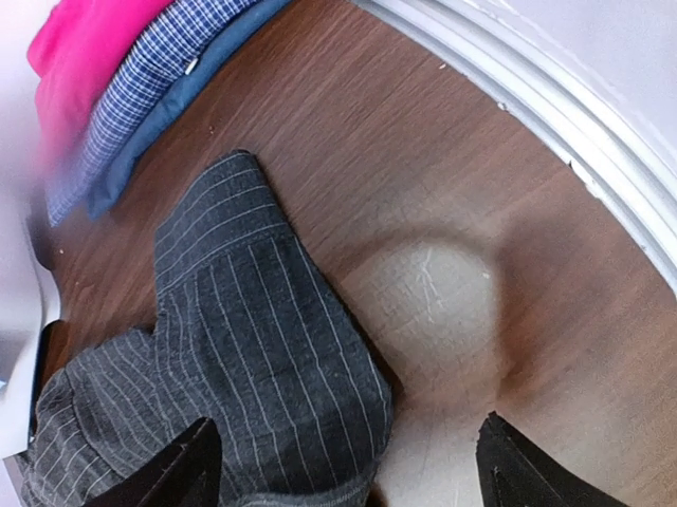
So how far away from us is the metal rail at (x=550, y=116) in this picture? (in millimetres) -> 127 millimetres
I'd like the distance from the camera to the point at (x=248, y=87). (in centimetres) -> 19.4 centimetres
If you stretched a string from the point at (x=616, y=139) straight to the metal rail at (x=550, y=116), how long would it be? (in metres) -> 0.031 metres
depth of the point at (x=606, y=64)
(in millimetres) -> 114 millimetres
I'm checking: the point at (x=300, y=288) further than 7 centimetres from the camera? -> yes
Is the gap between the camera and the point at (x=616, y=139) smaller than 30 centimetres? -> yes
